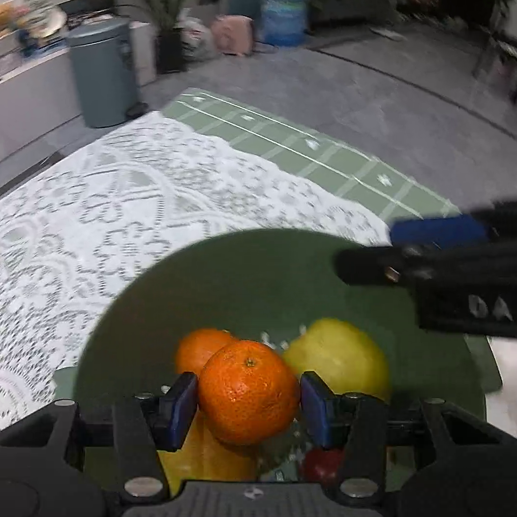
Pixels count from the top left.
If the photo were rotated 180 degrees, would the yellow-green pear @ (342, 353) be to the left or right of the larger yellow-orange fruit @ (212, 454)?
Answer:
Left.
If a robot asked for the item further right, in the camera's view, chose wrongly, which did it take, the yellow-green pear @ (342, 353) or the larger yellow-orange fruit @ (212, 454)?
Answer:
The larger yellow-orange fruit.
